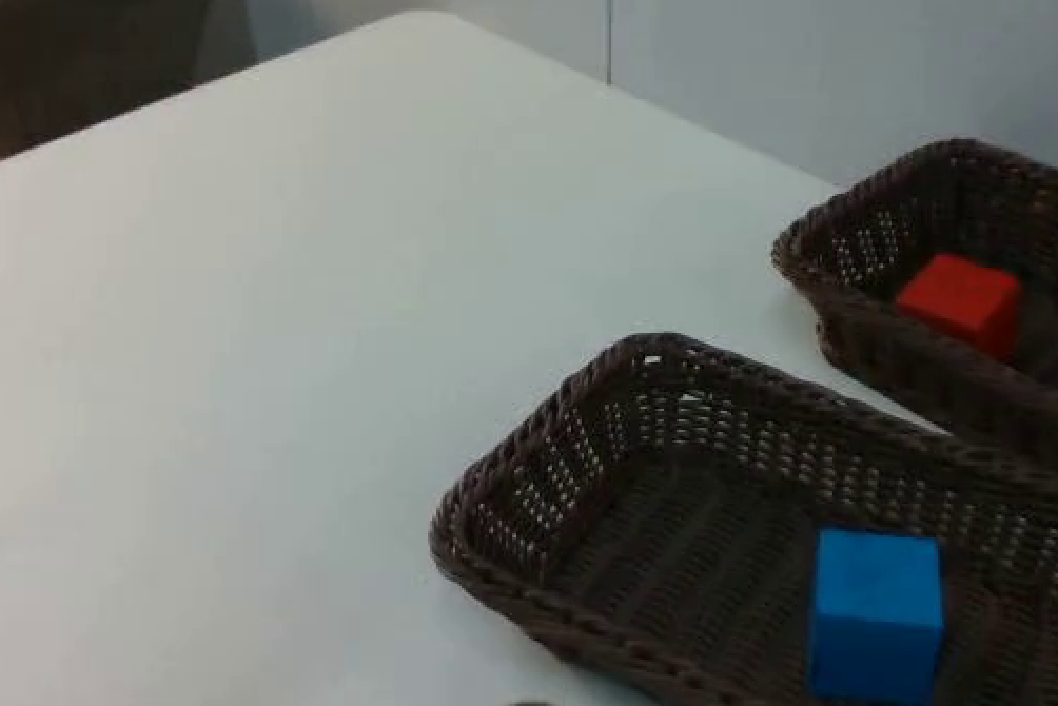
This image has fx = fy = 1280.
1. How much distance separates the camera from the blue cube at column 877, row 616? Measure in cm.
The camera is 50.8 cm from the blue cube at column 877, row 616.
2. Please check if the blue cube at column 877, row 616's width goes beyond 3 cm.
yes
